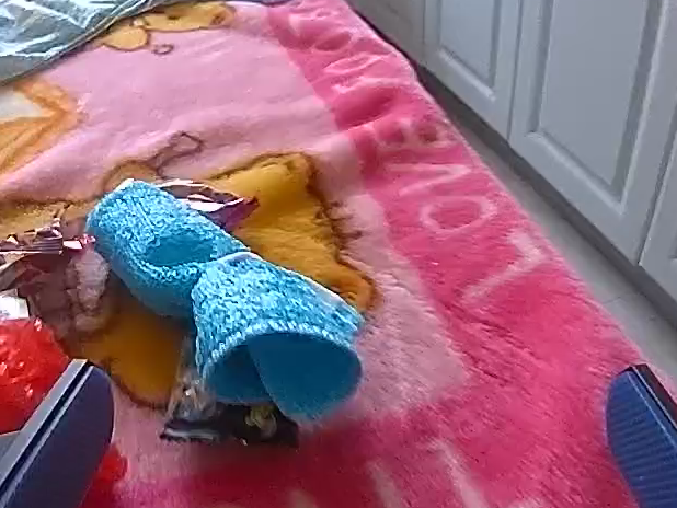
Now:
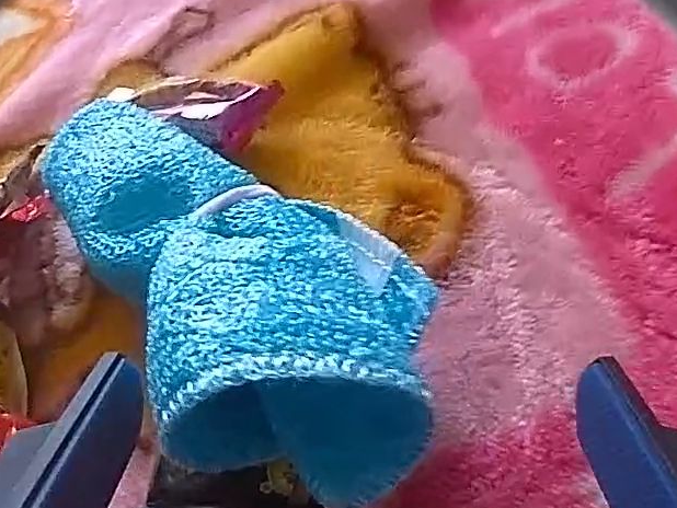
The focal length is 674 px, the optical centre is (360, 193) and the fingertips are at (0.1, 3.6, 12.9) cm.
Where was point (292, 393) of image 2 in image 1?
[280, 358]
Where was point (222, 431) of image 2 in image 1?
[233, 378]
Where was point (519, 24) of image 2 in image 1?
[419, 189]
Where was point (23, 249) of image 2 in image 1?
[59, 272]
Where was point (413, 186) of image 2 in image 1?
[340, 277]
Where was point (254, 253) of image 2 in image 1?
[267, 279]
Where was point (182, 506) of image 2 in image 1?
[191, 428]
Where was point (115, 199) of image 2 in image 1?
[160, 245]
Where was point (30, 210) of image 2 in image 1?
[78, 244]
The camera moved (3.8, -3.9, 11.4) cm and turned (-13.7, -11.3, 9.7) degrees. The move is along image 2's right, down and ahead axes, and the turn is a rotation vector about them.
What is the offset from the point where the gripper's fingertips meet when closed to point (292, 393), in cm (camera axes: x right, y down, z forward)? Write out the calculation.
In image 1: (280, 358)
Lens distortion: small
Corrected for the turn = (280, 358) rotated by (13.7, 11.3, -9.7) degrees = (428, 193)
Disparity in y = 193 − 393 = -200 px
Pixels from centre = 193 − 193 = 0 px
Depth = (focal length × move down − pixels from centre × move ahead) ÷ disparity = (674 × (-3.9) − 0 × 11.4) ÷ (-200) = (-2628.6 − 0) ÷ (-200) = -2628.6 ÷ (-200) = 13.1 cm
Right of the camera ≈ -1.4 cm
Down from the camera ≈ 4.1 cm
Offset = (right, down, depth) − fingertips = (-1.4, 4.1, 13.1) − (0.1, 3.6, 12.9) = (-1.5, 0.5, 0.2) cm
Between the fingers? yes
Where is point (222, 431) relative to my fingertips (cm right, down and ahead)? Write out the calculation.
In image 1: (233, 378)
Lens distortion: large, but it has little effect on this depth
Corrected for the turn = (233, 378) rotated by (13.7, 11.3, -9.7) degrees = (387, 218)
Disparity in y = 218 − 431 = -213 px
Pixels from centre = 218 − 193 = 25 px
Depth = (focal length × move down − pixels from centre × move ahead) ÷ disparity = (674 × (-3.9) − 25 × 11.4) ÷ (-213) = (-2628.6 − 285) ÷ (-213) = -2913.6 ÷ (-213) = 13.7 cm
Right of the camera ≈ -3.0 cm
Down from the camera ≈ 5.1 cm
Offset = (right, down, depth) − fingertips = (-3.0, 5.1, 13.7) − (0.1, 3.6, 12.9) = (-3.1, 1.5, 0.8) cm
Between the fingers? maybe
